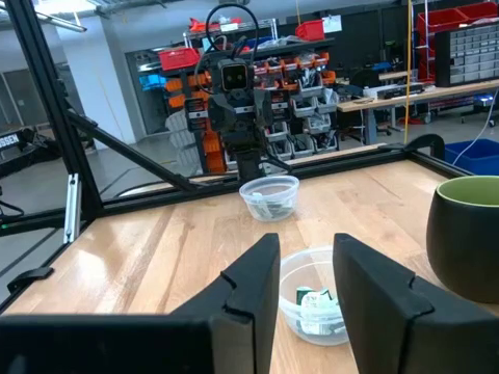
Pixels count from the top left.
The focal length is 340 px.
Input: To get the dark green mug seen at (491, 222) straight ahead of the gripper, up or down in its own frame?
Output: down
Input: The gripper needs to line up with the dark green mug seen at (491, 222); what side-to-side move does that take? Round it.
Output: right by 0.17m
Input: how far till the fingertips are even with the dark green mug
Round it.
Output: 0.16m
